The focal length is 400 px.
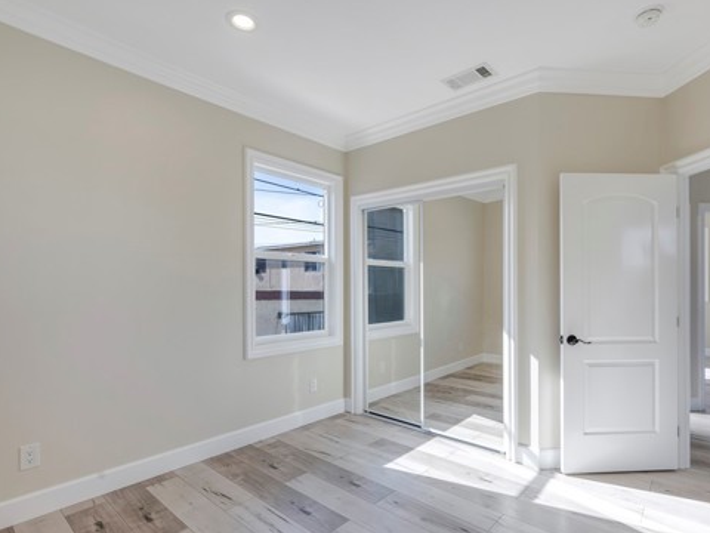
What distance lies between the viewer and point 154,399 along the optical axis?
273cm

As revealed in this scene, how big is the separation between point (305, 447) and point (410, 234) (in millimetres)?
2332

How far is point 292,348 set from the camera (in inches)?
139

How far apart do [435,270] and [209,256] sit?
97.3 inches

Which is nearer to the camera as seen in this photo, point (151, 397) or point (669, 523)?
point (669, 523)

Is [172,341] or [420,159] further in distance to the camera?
[420,159]

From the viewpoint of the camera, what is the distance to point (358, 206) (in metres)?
3.95

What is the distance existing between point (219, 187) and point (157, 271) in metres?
0.77

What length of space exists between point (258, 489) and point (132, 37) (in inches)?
111

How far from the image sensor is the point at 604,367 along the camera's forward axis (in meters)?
2.53

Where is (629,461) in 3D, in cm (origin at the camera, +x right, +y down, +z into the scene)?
(184, 131, 249)

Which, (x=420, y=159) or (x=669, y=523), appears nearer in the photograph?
(x=669, y=523)

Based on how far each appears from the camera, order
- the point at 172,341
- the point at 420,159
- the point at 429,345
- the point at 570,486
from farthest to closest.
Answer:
the point at 429,345, the point at 420,159, the point at 172,341, the point at 570,486

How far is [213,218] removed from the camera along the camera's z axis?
3070 mm

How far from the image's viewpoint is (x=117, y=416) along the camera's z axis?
8.43 ft

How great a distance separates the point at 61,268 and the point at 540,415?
10.2ft

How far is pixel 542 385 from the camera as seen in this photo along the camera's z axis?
2.67 metres

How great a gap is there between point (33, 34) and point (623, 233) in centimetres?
366

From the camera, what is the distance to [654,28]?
7.19 ft

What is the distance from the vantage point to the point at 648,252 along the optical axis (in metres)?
2.51

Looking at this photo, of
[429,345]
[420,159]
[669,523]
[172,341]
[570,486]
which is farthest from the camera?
[429,345]

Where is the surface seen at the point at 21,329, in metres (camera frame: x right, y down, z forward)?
(-1.75, 0.34, 2.27)

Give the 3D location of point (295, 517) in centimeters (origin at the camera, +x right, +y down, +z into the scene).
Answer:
(-32, 138, 218)
